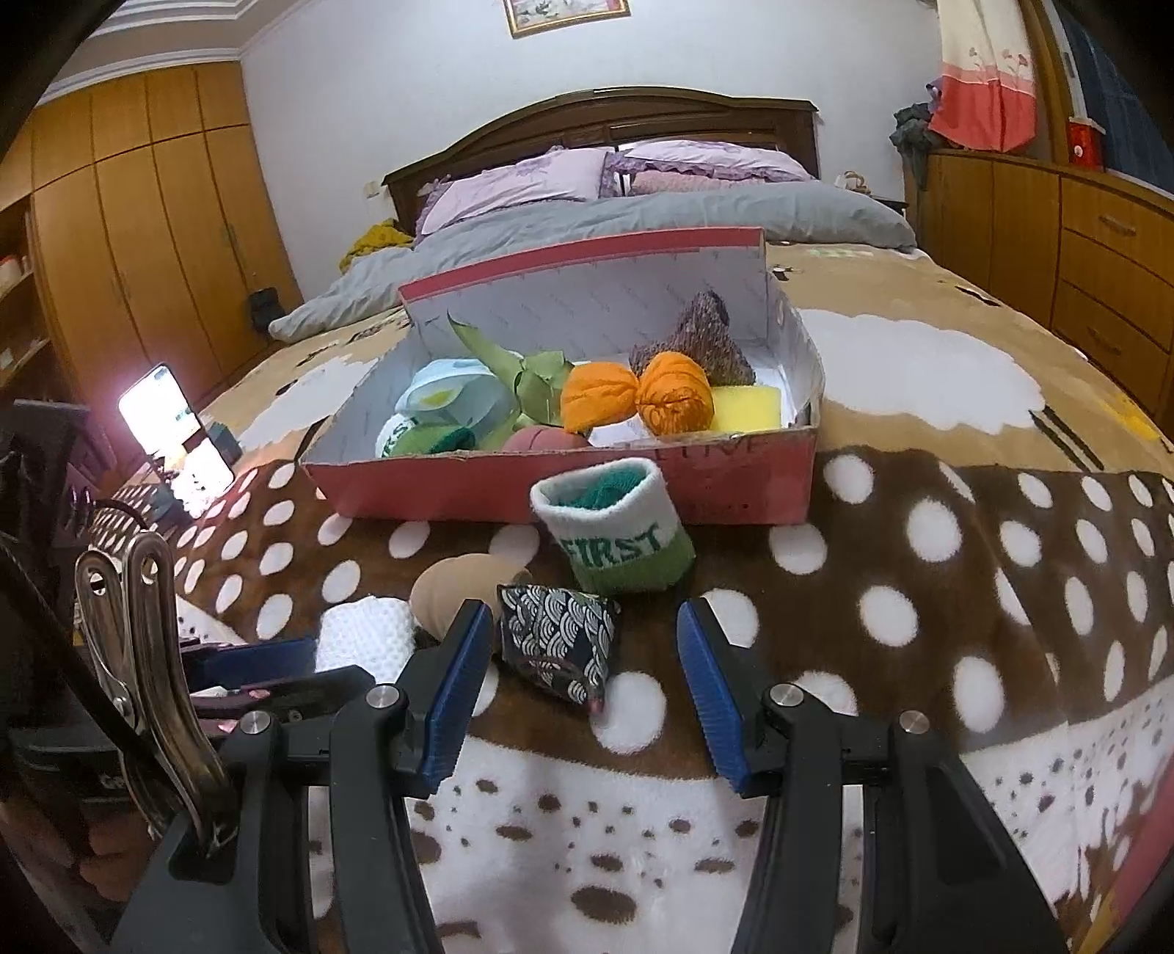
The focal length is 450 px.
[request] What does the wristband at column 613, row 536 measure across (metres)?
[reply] 0.045
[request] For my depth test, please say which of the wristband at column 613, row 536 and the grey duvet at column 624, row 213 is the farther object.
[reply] grey duvet
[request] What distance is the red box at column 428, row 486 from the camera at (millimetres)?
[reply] 213
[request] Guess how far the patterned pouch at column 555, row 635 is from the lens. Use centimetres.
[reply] 14.2
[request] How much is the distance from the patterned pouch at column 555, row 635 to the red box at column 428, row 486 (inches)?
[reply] 4.3
